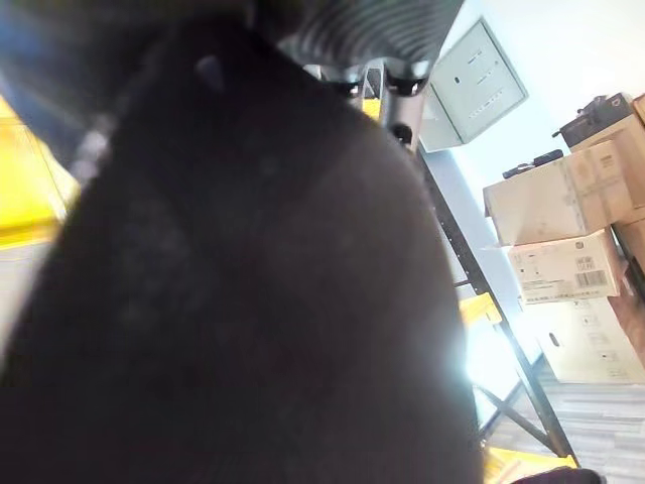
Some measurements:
camera depth of the spot at pixel (95, 132)	5cm
point-to-point distance the spot at pixel (436, 349)–the spot at pixel (305, 343)	2cm
the spot at pixel (344, 333) depth (from camera)	5cm
range the spot at pixel (142, 126) to the spot at pixel (383, 363)	5cm
